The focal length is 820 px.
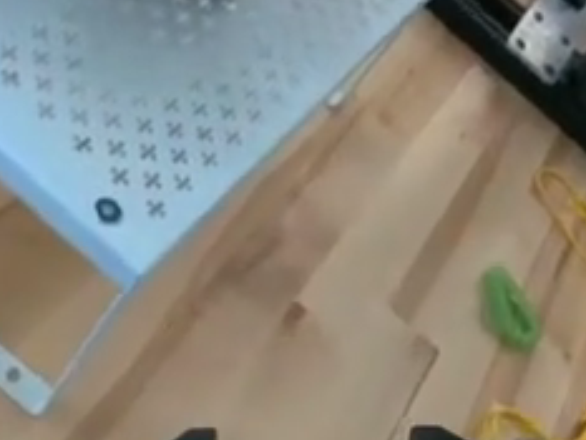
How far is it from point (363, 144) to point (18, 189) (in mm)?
330

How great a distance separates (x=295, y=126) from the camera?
321 mm

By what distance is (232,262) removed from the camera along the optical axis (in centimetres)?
44.7

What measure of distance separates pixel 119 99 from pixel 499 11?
0.496 metres

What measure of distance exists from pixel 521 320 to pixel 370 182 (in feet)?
0.436

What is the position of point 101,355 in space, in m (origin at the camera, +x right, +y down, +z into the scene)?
(-0.091, 0.065, 0.378)

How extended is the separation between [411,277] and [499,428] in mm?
104

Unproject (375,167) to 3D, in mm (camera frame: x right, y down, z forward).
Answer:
(54, -33, 548)

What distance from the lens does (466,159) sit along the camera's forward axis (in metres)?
0.601

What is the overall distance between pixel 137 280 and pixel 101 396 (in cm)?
13.6

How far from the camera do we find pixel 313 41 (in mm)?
352

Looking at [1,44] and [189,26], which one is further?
[189,26]

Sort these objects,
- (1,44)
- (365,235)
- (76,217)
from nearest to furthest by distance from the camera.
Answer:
(76,217) < (1,44) < (365,235)

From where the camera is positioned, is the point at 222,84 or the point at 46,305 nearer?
the point at 222,84

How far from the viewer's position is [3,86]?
10.35 inches

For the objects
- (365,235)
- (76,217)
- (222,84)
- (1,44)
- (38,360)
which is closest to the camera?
(76,217)

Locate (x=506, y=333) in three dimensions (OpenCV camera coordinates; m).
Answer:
(0.135, 0.073, 0.520)

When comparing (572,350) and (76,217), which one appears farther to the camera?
(572,350)

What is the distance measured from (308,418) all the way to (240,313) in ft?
0.217

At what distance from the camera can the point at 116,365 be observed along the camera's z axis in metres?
0.379

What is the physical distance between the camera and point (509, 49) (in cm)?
67.1

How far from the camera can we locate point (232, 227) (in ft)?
1.511

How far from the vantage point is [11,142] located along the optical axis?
0.830ft
